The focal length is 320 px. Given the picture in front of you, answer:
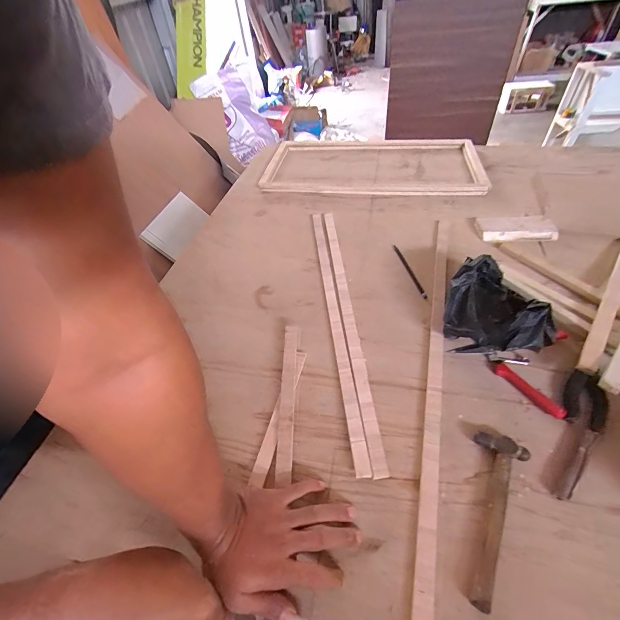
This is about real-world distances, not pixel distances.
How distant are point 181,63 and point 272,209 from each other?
1662mm

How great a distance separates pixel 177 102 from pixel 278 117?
2.423 feet

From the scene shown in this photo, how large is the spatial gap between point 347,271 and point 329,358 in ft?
0.756

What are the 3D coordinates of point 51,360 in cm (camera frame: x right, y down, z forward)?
(-14.5, 2.8, 18.1)

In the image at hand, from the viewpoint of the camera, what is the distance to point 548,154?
0.908 meters

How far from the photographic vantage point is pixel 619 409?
0.436 metres

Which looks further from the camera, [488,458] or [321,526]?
[488,458]

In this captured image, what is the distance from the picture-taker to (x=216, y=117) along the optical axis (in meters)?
1.938

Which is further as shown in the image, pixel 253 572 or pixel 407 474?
pixel 407 474

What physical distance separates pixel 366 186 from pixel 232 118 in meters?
1.455

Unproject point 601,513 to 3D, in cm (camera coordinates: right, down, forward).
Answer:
(33.5, 23.4, 37.1)

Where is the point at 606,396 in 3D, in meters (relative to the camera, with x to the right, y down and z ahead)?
(0.406, 0.118, 0.442)

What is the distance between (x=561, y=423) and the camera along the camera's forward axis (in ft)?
1.434

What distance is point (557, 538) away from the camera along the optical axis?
0.359m

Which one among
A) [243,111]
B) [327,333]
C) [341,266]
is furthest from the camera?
[243,111]

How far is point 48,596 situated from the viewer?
0.734 ft

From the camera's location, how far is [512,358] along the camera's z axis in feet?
1.693

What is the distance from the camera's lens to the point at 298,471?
43.3 centimetres

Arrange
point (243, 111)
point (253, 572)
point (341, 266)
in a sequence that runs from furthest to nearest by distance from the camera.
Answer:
point (243, 111) > point (341, 266) > point (253, 572)

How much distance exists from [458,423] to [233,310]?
444mm

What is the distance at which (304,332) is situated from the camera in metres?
0.589

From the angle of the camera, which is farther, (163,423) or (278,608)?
(278,608)

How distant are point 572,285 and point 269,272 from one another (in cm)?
58.2
